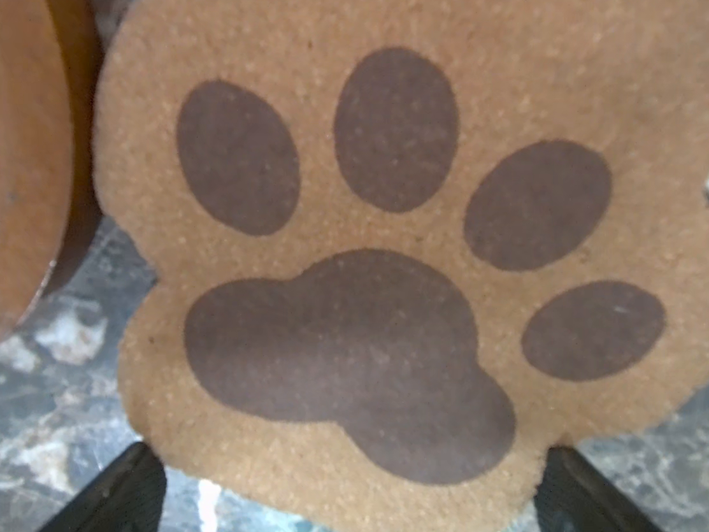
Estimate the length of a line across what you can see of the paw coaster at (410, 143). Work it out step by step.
Actual size: about 10.2 cm
Opposite edges: (99, 194), (705, 199)
Size in pixels = sqrt((705 - 99)^2 + (199 - 194)^2) = 606 px
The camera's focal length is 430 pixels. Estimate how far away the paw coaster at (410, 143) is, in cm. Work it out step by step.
Distance = focal length * actual size / size in pixels = 430 * 10.2 / 606 = 7.2 cm
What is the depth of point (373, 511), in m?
0.092
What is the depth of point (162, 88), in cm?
6.7
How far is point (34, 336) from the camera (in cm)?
9.1
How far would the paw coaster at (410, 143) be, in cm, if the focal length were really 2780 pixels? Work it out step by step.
Distance = focal length * actual size / size in pixels = 2780 * 10.2 / 606 = 46.8 cm
